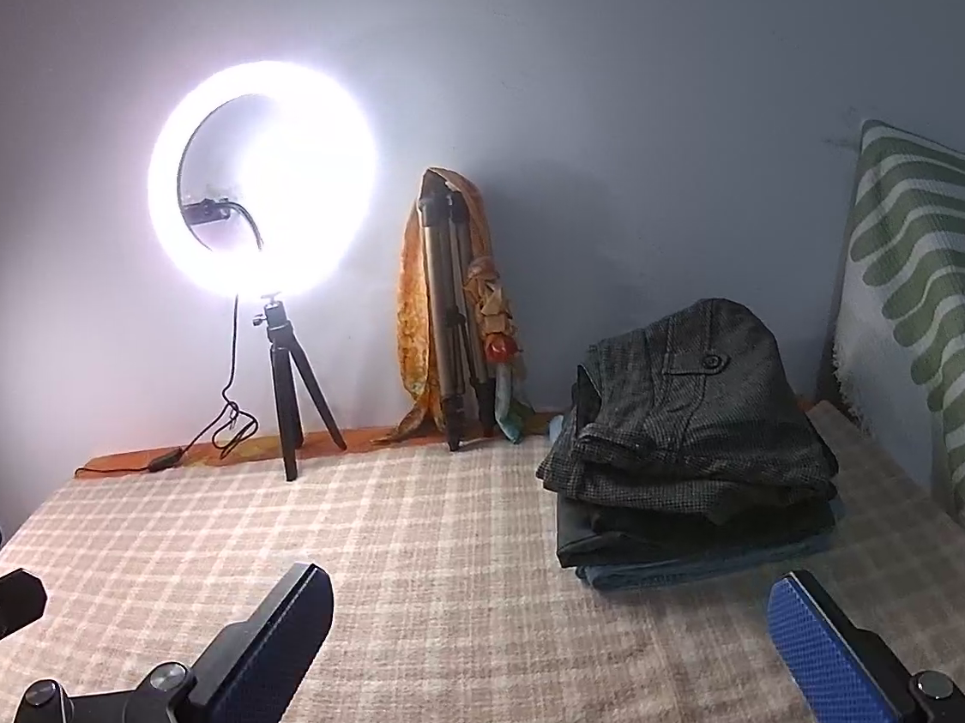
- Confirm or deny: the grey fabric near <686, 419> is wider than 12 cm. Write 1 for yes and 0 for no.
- 1
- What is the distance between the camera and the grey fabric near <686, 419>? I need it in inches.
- 16.2 in.
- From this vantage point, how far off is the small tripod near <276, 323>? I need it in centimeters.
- 53.4 cm.
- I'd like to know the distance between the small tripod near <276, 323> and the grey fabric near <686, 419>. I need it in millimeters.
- 441 mm.
